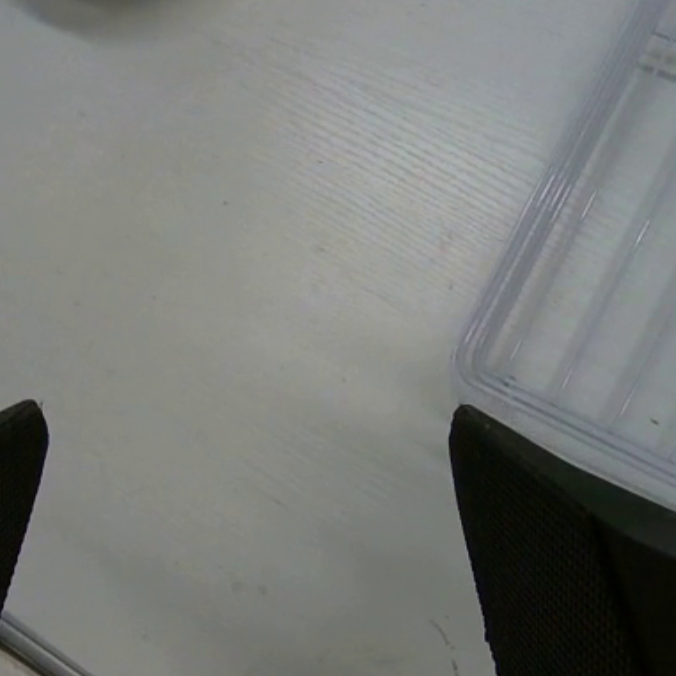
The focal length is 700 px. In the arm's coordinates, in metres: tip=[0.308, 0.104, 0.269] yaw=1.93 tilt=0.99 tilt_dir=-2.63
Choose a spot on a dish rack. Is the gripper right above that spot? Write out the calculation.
Dish rack: pixel (657, 330)
Where the gripper would land: (371, 408)
Offset right in the picture ≈ 0.153 m
Offset up in the picture ≈ 0.042 m
Picture right, in the arm's axes = (cos(yaw), sin(yaw)) = (cos(1.93), sin(1.93)) = (-0.352, 0.936)
Picture up, in the arm's axes = (-sin(yaw), cos(yaw)) = (-0.936, -0.352)
Move = offset right × picture right + offset up × picture up = 0.153 × (-0.352, 0.936) + 0.042 × (-0.936, -0.352) = (-0.093, 0.128) m
Target = tip + move = (0.308, 0.104) + (-0.093, 0.128) = (0.215, 0.232) m
Distance to move = √((-0.093)² + 0.128²) = 0.158 m
Lined up (within 0.02 m)? 0.158 ≥ 0.02, so no
